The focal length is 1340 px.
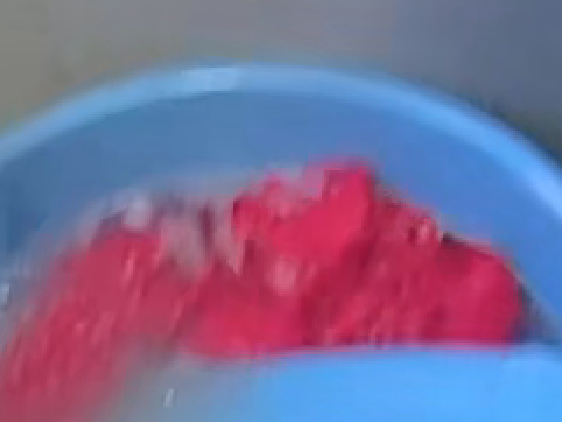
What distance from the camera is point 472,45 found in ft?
2.75

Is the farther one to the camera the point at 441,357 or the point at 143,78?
the point at 143,78

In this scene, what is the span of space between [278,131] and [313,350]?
146 millimetres

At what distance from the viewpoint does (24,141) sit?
32.57 inches

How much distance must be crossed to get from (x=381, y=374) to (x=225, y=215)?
0.554 feet

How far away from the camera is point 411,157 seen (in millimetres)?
857

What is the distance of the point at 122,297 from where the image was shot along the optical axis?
85.4 cm

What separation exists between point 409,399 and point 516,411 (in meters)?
0.07

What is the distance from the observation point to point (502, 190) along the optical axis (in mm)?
828

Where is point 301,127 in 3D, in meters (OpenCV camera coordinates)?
(0.014, -0.054, 0.870)

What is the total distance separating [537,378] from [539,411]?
1.9 cm

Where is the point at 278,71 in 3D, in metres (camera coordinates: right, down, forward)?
(-0.001, -0.089, 0.855)

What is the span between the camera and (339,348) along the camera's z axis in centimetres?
81.7

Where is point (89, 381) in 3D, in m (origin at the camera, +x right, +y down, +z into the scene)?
(-0.118, 0.105, 0.839)

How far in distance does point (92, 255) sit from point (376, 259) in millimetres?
180

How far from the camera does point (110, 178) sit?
85.4 cm

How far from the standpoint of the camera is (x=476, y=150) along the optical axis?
828 millimetres

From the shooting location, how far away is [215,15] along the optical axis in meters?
0.82

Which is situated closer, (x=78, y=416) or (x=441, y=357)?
(x=441, y=357)

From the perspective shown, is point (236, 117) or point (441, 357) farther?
point (236, 117)

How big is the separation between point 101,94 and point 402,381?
261 mm
